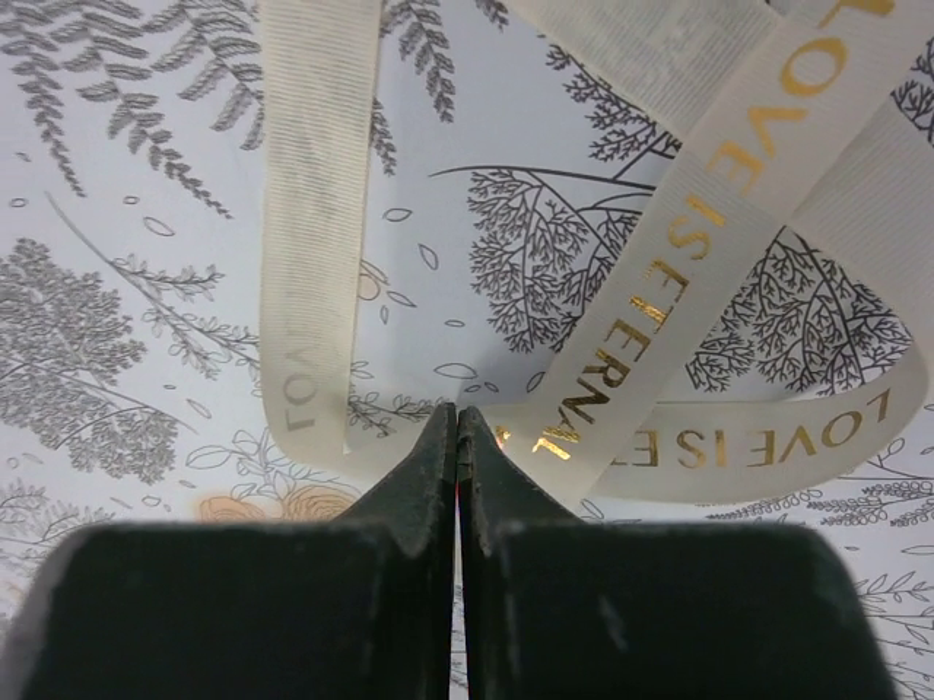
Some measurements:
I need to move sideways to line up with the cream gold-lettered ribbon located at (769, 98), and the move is 0.059 m to the right.
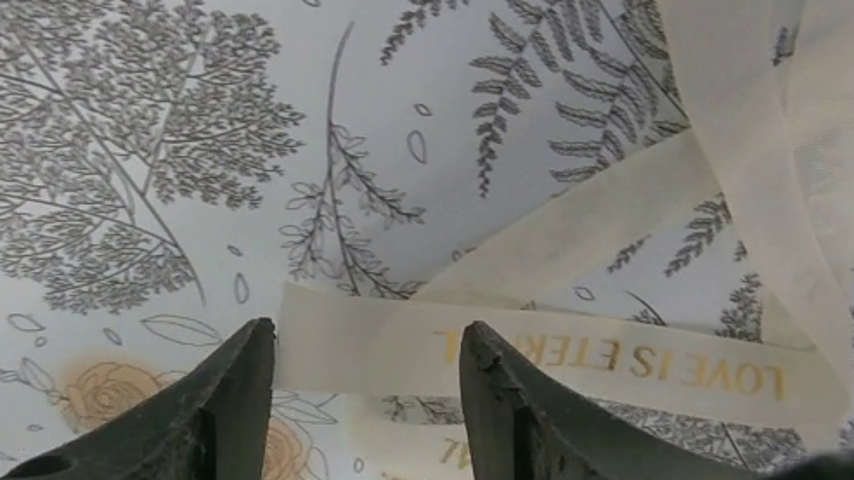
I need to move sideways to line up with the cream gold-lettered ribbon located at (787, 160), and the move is 0.114 m to the right.
